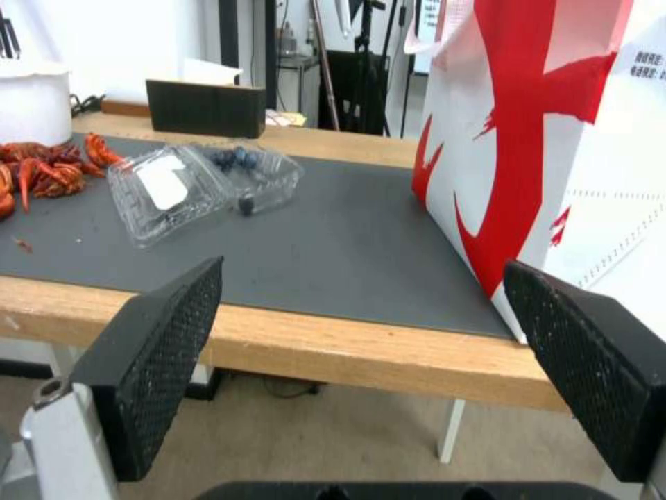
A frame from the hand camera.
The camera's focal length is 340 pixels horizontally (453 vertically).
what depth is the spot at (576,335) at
0.084 m
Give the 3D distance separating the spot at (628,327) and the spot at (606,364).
0.012 m
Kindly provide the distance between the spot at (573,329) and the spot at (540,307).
0.013 m
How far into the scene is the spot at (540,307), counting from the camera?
0.098 m
